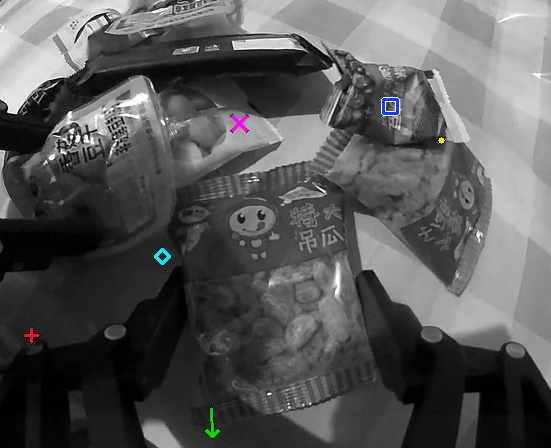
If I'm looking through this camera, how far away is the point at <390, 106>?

The image puts the point at <390, 106> at a depth of 11.2 cm.

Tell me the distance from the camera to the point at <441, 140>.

Looking through the camera, the point at <441, 140> is about 12.0 cm away.

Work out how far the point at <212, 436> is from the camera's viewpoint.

Along the camera's viewing axis, the point at <212, 436> is 10.2 cm out.

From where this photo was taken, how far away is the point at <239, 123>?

The point at <239, 123> lies at roughly 13.9 cm from the camera.

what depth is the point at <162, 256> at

Relative to the camera, the point at <162, 256> sits at a depth of 12.4 cm.

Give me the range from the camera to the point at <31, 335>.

From the viewpoint of this photo, the point at <31, 335> is 10.5 cm away.

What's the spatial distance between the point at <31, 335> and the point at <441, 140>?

A string stretched from the point at <31, 335> to the point at <441, 140> would measure 21.4 cm.

